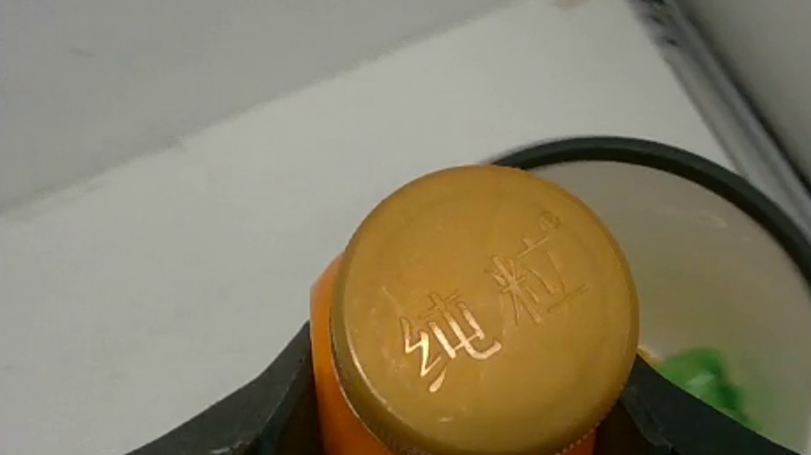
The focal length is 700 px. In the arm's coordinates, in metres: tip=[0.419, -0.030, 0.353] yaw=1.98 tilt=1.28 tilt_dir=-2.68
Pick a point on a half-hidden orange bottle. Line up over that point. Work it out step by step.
Half-hidden orange bottle: pixel (477, 316)
Going straight down, the gripper lands at: (457, 337)
Offset right in the image ≈ 0.012 m
Offset up in the image ≈ -0.014 m (measured parallel to the ground, though from here the point appears above the landing spot)
Image right, in the arm's axes = (cos(yaw), sin(yaw)) = (cos(1.98), sin(1.98)) = (-0.398, 0.917)
Image up, in the arm's axes = (-sin(yaw), cos(yaw)) = (-0.917, -0.398)
Move = offset right × image right + offset up × image up = 0.012 × (-0.398, 0.917) + (-0.014) × (-0.917, -0.398) = (0.008, 0.017) m
Target = tip + move = (0.419, -0.030) + (0.008, 0.017) = (0.427, -0.013) m
Distance to move = √(0.008² + 0.017²) = 0.019 m
Lined up before moving (within 0.02 m)? 0.019 < 0.02, so yes
